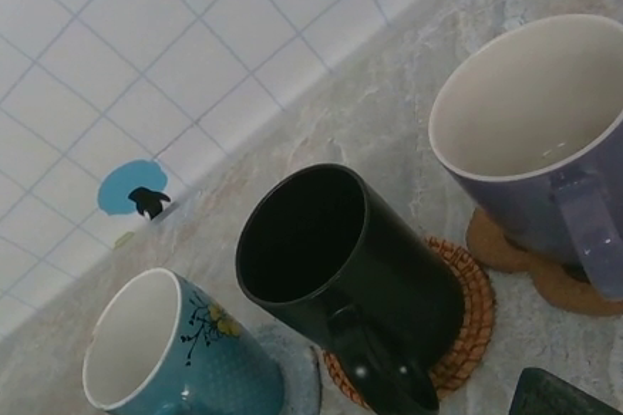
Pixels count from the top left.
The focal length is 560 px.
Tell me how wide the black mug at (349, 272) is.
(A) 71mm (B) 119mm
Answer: (A) 71mm
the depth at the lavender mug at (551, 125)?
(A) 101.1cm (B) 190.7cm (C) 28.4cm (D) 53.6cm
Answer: (C) 28.4cm
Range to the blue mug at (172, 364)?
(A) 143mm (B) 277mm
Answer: (B) 277mm
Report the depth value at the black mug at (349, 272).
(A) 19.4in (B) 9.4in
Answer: (B) 9.4in
